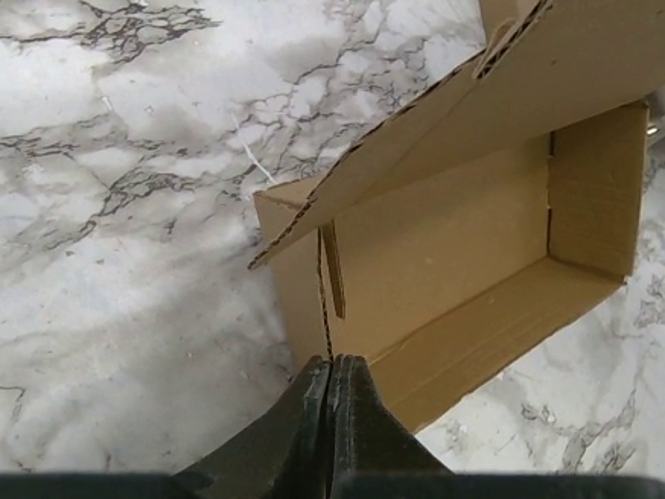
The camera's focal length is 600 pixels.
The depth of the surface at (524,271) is 31.5 cm.
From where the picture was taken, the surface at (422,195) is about 26.0 cm away.
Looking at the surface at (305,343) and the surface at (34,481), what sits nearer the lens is the surface at (34,481).
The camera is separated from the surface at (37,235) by 21.8 cm.
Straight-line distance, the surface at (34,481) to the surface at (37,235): 20.6 cm.
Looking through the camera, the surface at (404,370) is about 25.7 cm away.
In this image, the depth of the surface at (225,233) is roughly 26.0 cm.
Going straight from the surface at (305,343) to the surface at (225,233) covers 6.1 cm.
